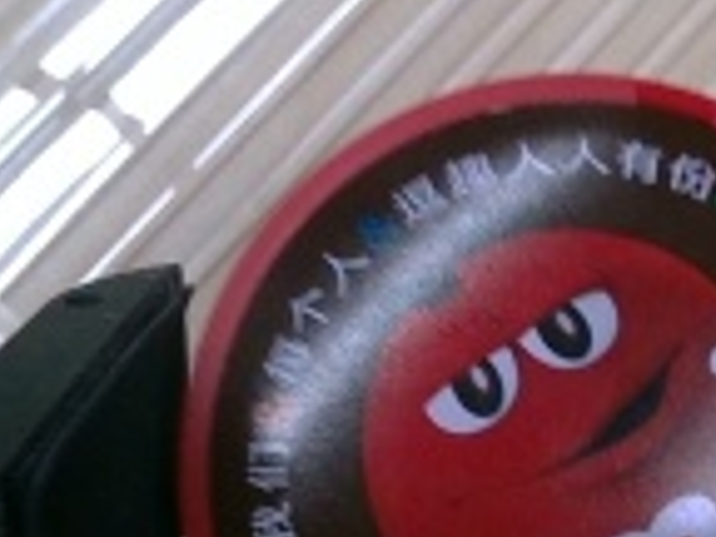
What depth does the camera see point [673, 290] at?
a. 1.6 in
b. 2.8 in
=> b
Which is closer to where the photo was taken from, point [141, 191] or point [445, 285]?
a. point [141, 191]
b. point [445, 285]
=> b
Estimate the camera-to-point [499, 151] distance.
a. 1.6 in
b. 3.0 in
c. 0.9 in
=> b
